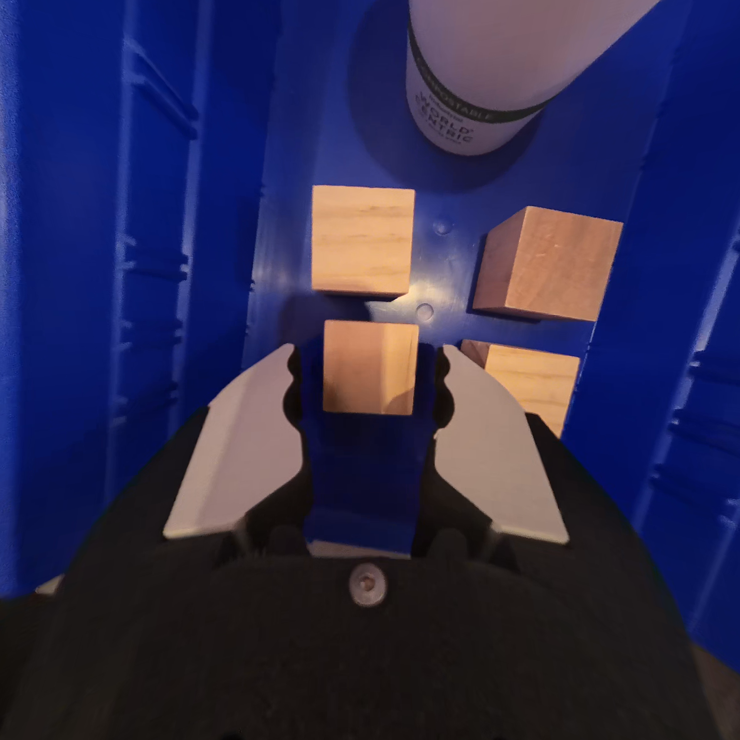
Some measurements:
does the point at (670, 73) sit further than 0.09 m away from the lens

yes

